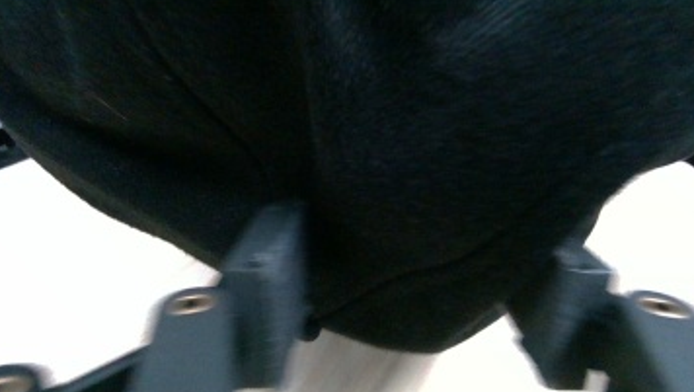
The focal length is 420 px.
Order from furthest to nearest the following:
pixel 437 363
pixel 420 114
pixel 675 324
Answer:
1. pixel 437 363
2. pixel 420 114
3. pixel 675 324

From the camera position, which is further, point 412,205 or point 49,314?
point 49,314

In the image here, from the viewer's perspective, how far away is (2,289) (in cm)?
29.4

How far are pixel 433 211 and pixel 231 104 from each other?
2.14 inches

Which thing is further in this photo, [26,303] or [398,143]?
[26,303]

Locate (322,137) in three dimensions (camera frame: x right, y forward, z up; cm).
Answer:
(-0.5, 9.7, 1.3)

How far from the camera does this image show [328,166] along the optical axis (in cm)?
9.9

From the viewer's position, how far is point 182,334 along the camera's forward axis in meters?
0.060

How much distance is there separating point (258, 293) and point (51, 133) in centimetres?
9.5

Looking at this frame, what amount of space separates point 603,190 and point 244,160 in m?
0.074

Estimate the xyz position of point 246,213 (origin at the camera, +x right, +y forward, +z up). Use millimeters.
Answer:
(-24, 100, -4)

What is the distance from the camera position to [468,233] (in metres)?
0.077

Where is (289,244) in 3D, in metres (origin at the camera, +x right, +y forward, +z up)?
(-0.011, 0.081, -0.009)

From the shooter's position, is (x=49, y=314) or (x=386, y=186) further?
(x=49, y=314)

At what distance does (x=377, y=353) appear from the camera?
259mm

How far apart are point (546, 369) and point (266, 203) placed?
68 millimetres

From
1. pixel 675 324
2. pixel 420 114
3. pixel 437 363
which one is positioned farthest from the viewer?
pixel 437 363

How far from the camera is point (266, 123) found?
10.5 centimetres

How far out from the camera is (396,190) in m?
0.092

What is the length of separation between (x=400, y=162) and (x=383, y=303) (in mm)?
34

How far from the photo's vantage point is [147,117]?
111 mm

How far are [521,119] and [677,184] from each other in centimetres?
48.2

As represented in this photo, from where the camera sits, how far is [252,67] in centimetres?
9.7
